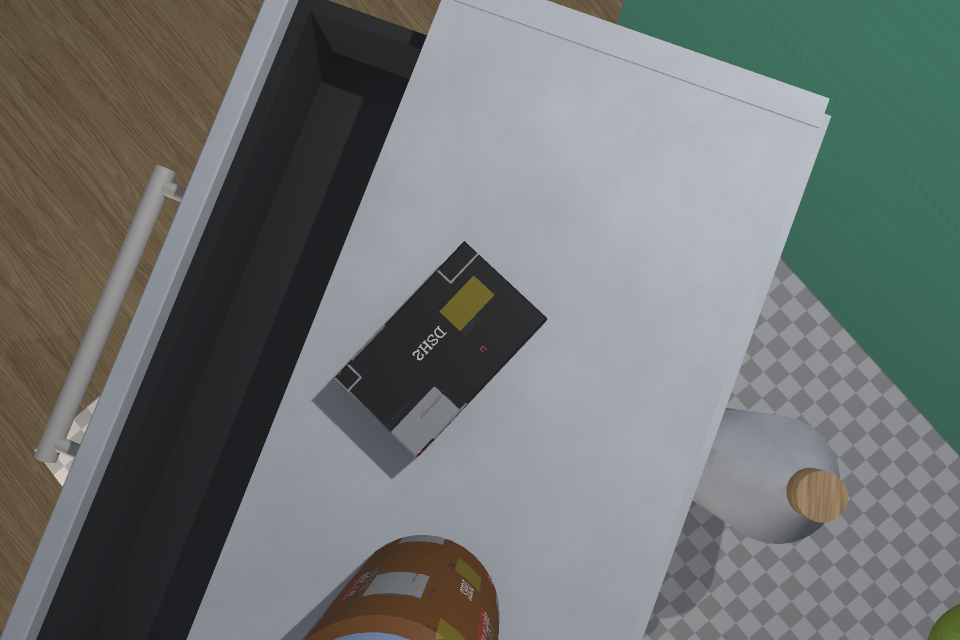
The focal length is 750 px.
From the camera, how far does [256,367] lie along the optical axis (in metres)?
0.429

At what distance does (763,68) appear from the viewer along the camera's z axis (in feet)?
2.639

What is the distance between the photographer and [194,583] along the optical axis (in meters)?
0.421

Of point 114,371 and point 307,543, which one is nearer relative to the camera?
point 307,543

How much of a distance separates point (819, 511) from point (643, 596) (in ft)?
0.544

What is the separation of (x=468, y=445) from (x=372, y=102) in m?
0.215

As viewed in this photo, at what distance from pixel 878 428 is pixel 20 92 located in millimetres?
1861

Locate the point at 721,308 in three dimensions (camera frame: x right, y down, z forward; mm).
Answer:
(110, -5, 343)

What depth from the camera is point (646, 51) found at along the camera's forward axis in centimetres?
35.4

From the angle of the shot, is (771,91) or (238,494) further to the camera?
(238,494)

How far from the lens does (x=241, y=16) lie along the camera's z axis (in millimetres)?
1722

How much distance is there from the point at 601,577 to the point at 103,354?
1607 mm

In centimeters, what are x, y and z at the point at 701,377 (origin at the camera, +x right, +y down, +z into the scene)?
(10.0, 2.6, 34.1)

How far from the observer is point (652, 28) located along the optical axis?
946mm

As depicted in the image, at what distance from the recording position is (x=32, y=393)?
1674mm

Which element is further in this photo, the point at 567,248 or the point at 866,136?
the point at 866,136

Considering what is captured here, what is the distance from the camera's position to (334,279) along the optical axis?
35.2 centimetres
